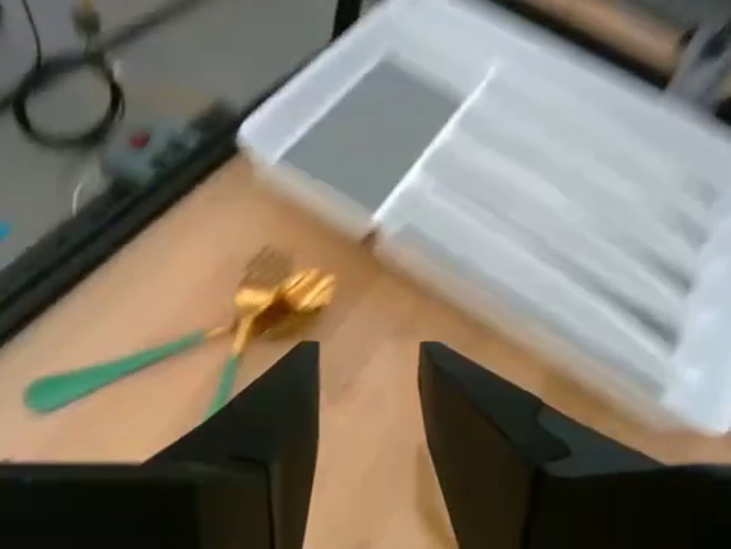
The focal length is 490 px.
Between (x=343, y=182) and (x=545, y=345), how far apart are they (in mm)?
201

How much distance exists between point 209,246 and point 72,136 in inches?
51.33

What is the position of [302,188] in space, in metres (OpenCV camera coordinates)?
(-0.046, -0.062, 0.355)

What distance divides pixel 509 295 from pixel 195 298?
23.6 centimetres

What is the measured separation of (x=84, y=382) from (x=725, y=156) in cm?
57.3

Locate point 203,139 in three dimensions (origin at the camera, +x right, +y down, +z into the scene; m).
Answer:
(-0.132, -0.109, 0.391)

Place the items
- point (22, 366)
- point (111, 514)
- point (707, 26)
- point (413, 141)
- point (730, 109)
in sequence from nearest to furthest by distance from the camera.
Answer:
1. point (111, 514)
2. point (22, 366)
3. point (413, 141)
4. point (730, 109)
5. point (707, 26)

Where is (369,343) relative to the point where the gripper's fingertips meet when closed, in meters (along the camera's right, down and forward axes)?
(0.000, 0.029, 0.240)

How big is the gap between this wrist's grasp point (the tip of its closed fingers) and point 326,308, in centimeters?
24.9

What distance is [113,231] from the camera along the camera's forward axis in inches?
13.23

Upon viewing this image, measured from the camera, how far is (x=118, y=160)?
2.194 feet

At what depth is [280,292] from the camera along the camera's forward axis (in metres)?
0.347

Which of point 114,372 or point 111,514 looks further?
point 114,372

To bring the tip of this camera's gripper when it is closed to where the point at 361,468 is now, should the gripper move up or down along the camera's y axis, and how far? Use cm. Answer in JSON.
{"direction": "down", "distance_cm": 10.1}

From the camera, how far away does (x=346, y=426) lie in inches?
12.53

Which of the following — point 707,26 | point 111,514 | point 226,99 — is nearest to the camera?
point 111,514

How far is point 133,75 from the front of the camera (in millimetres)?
1580

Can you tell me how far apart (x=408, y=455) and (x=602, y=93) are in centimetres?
39.6

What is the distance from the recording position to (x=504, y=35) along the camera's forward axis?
49.7cm

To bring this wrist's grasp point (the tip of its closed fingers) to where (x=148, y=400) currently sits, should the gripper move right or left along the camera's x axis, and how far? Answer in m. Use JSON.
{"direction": "left", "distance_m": 0.138}

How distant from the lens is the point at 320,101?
0.438 m

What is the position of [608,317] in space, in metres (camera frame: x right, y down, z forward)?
(0.187, 0.034, 0.394)

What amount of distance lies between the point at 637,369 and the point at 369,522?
0.758 feet

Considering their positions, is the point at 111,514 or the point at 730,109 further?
the point at 730,109

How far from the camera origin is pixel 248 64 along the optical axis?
1711 millimetres

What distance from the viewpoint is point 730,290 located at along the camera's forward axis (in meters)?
0.406

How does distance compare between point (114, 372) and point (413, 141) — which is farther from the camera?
point (413, 141)
